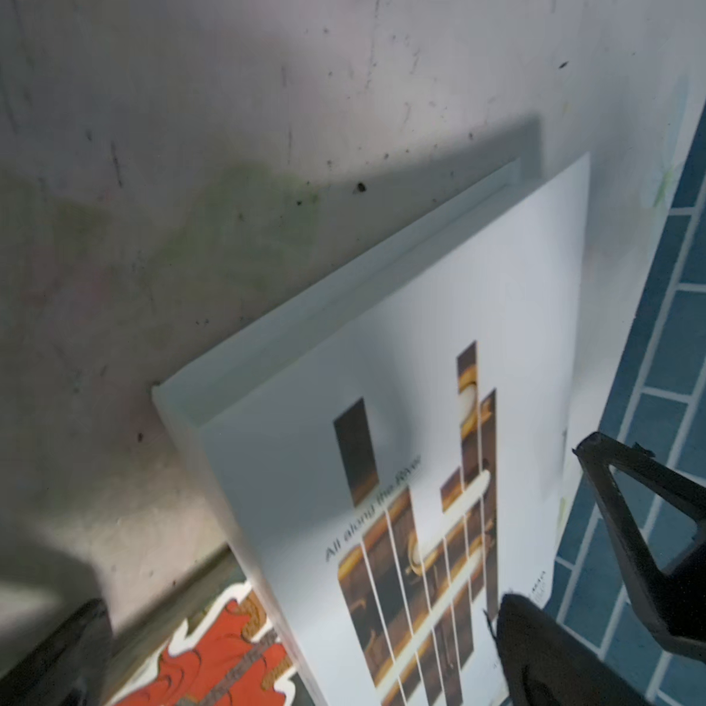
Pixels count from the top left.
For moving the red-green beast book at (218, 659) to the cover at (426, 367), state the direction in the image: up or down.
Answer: Up.
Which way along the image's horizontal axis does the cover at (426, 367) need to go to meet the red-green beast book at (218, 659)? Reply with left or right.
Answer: Left.
